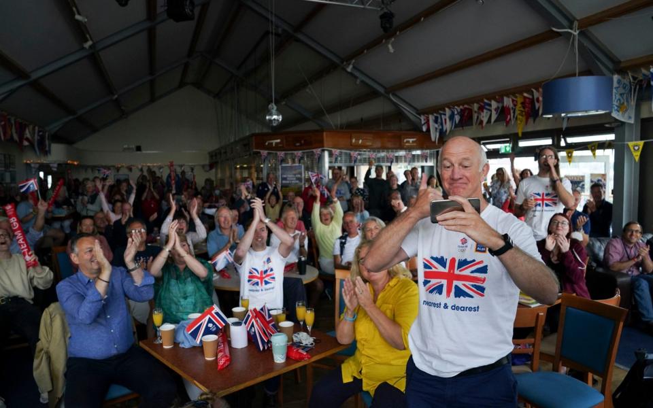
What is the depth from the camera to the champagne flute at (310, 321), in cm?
257.5
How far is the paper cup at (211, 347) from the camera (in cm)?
221.7
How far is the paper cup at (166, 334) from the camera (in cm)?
238.7
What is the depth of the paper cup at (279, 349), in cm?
218.9
